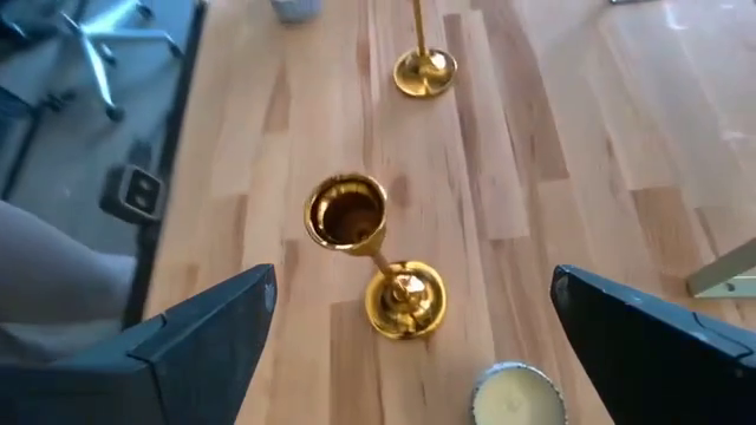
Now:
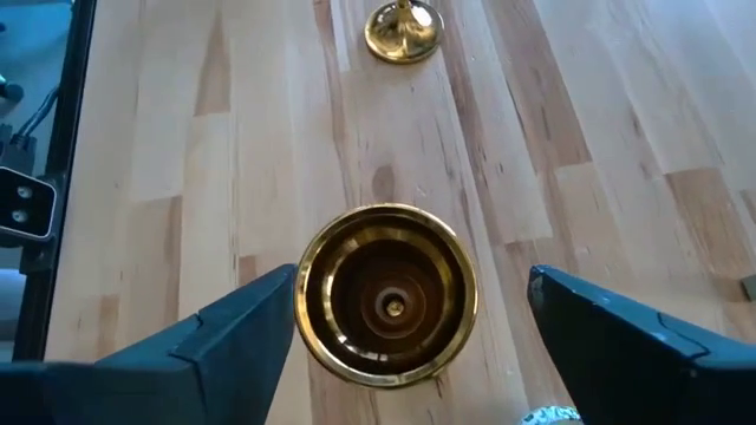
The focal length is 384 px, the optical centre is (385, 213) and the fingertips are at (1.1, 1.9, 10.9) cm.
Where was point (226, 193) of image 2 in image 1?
[280, 193]
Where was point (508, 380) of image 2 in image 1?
[481, 341]
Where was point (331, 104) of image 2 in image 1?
[363, 128]
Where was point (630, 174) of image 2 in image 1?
[599, 189]
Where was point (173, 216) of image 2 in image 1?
[240, 209]
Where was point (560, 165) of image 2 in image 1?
[542, 181]
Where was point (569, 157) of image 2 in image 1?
[550, 174]
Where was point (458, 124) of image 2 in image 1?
[462, 145]
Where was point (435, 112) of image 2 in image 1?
[444, 136]
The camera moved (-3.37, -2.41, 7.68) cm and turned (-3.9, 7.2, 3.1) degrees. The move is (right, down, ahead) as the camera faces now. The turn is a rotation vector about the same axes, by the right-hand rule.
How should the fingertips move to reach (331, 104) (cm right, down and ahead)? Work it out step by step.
Match in image 1: (363, 128)
Lens distortion: small
Corrected for the turn = (363, 128) rotated by (3.9, -7.2, -3.1) degrees = (308, 101)
Disparity in x = 308 - 331 = -23 px
Pixels from centre = 308 - 385 = -77 px
Depth = (focal length * move right - pixels from centre * move ahead) / disparity = (384 * (-3.37) - (-77) * 7.68) / (-23) = (-1294.08 - (-591.36)) / (-23) = -702.72 / (-23) = 30.6 cm
Right of the camera = (x - centre x) * depth / focal length = (331 - 385) * 30.6 / 384 = -4.3 cm
Down from the camera = (y - centre y) * depth / focal length = (104 - 213) * 30.6 / 384 = -8.7 cm
From the fingertips = (right, down, depth) - fingertips = (-4.3, -8.7, 30.6) - (1.1, 1.9, 10.9) = (-5.4, -10.6, 19.7) cm
Between the fingers? no
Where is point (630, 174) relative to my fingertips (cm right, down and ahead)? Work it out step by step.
Match in image 1: (599, 189)
Lens distortion: small
Corrected for the turn = (599, 189) rotated by (3.9, -7.2, -3.1) degrees = (539, 155)
Disparity in x = 539 - 630 = -91 px
Pixels from centre = 539 - 385 = 154 px
Depth = (focal length * move right - pixels from centre * move ahead) / disparity = (384 * (-3.37) - 154 * 7.68) / (-91) = (-1294.08 - 1182.72) / (-91) = -2476.8 / (-91) = 27.2 cm
Right of the camera = (x - centre x) * depth / focal length = (630 - 385) * 27.2 / 384 = 17.4 cm
Down from the camera = (y - centre y) * depth / focal length = (174 - 213) * 27.2 / 384 = -2.8 cm
From the fingertips = (right, down, depth) - fingertips = (17.4, -2.8, 27.2) - (1.1, 1.9, 10.9) = (16.3, -4.7, 16.3) cm
Between the fingers? no
